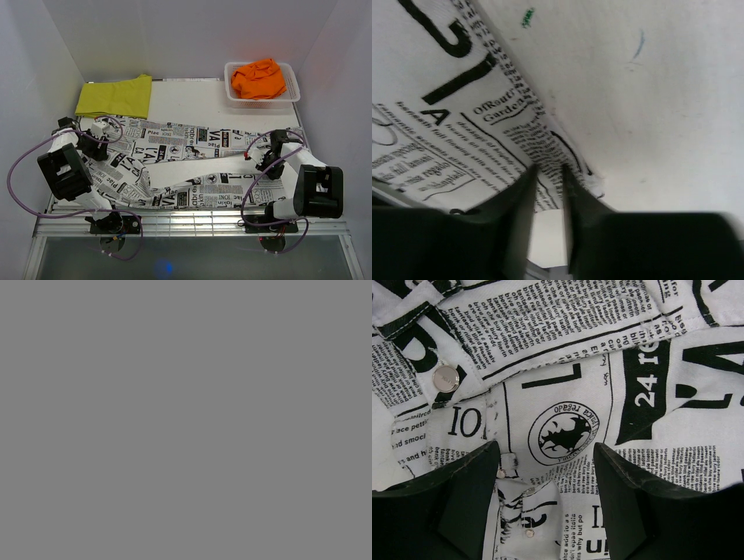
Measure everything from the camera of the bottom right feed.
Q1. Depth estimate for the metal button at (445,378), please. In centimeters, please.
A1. 14.0

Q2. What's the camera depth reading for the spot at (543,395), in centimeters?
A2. 14.7

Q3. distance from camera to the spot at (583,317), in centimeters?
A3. 13.3

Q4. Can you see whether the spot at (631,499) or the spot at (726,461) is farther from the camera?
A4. spot at (726,461)

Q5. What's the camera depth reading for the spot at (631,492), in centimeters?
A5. 7.2

